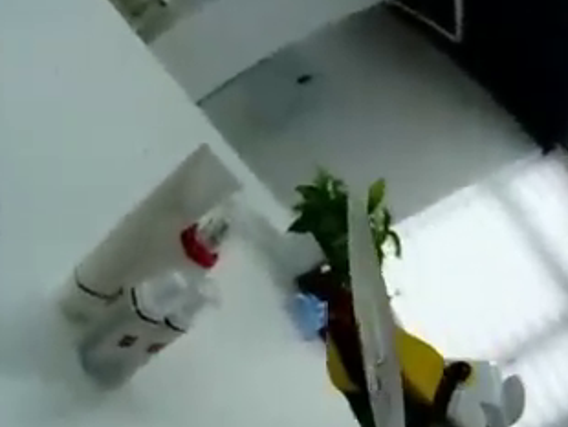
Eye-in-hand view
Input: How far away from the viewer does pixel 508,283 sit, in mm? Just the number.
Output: 2110
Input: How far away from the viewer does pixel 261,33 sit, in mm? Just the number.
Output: 2767
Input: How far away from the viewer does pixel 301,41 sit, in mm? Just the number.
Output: 3607
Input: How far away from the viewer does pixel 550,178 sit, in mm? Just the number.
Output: 2308
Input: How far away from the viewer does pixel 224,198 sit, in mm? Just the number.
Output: 307
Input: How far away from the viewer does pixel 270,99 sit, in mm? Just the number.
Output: 3377
